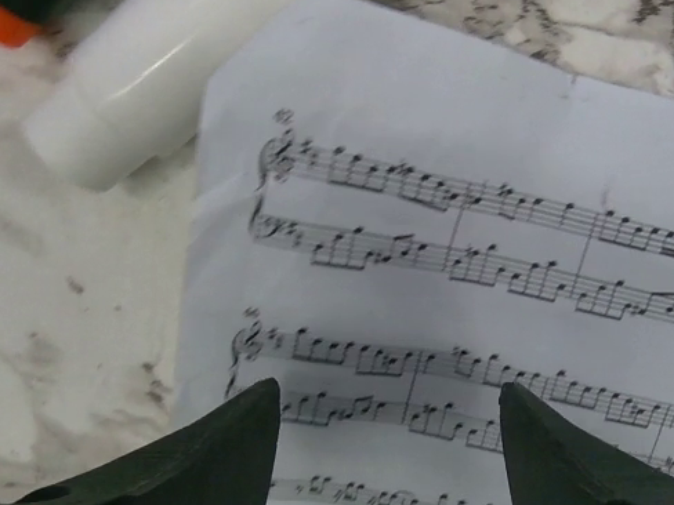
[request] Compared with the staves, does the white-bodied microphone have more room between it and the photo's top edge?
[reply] No
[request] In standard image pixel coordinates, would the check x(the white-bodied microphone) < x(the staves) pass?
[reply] Yes
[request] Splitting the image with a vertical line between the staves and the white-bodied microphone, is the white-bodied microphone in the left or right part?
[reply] Left
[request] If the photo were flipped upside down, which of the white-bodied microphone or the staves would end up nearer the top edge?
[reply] The staves
